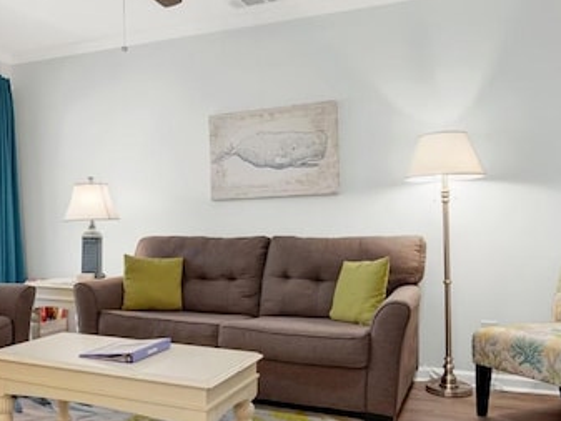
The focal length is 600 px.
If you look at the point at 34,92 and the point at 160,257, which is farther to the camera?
the point at 34,92

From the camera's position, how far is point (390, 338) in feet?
9.82

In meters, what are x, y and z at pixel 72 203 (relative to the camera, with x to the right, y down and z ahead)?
(-1.56, -0.05, 4.31)

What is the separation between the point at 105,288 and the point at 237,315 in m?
0.86

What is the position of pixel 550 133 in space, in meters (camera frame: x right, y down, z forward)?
(1.57, -0.45, 3.79)

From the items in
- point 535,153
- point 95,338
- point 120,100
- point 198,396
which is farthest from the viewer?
point 120,100

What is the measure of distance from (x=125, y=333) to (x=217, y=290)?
26.6 inches

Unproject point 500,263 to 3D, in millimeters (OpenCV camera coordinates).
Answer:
(1330, 331, 3875)

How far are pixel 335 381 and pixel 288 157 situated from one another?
173cm

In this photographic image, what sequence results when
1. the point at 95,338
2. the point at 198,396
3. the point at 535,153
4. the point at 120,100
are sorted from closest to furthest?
the point at 198,396 → the point at 95,338 → the point at 535,153 → the point at 120,100

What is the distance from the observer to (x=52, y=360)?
237 centimetres

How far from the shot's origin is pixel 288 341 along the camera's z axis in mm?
3140

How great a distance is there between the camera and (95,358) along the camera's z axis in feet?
7.83

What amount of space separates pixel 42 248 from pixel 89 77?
155cm

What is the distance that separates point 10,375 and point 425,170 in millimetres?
2449

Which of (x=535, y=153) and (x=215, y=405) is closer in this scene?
(x=215, y=405)

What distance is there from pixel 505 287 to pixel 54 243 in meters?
3.52

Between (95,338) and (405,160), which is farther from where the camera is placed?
(405,160)

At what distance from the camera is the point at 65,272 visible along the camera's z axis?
4935 mm

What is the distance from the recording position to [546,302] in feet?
12.5

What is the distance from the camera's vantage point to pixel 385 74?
4083mm

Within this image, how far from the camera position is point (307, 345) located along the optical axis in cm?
310

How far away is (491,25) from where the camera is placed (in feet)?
12.8
